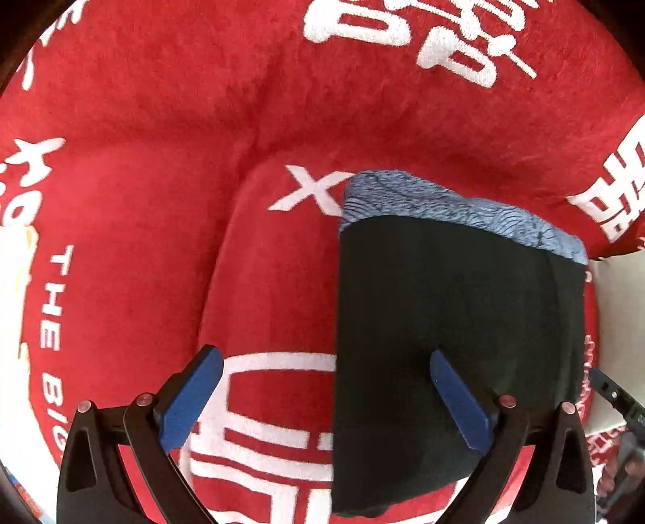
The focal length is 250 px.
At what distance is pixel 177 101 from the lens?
5.49 inches

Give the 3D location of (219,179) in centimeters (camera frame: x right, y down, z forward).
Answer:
(-9.7, -8.8, 20.2)

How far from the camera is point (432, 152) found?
0.636 feet

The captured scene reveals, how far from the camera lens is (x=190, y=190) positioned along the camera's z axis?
0.189 m

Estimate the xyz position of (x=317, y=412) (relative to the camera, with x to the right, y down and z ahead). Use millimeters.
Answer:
(-6, 101, 163)

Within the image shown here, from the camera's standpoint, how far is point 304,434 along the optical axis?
0.517ft

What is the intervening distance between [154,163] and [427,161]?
263mm

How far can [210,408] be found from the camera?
16.2cm

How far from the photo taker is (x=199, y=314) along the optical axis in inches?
7.14

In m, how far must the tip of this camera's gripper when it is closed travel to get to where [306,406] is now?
0.071

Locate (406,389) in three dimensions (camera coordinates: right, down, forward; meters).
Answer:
(0.040, 0.057, 0.110)

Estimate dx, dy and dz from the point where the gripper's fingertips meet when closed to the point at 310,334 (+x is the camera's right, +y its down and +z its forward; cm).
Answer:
(-1.1, 0.9, 4.7)

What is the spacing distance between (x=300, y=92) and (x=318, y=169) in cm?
7.7

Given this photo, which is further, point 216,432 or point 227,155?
point 227,155

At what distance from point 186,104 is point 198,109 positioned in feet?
0.040

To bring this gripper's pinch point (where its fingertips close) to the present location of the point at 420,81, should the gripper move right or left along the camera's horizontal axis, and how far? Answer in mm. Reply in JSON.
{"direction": "right", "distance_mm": 66}

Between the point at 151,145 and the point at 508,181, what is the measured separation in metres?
0.373

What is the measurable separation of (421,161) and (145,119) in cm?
26.5

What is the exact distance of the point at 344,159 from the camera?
212mm

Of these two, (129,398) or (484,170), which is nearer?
(129,398)

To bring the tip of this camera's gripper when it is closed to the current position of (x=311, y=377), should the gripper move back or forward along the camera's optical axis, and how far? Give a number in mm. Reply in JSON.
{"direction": "forward", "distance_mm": 39}

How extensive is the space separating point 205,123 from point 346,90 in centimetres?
12.2

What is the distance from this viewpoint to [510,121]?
132 millimetres

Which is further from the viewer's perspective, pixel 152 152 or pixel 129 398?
pixel 152 152

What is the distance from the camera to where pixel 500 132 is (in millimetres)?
146
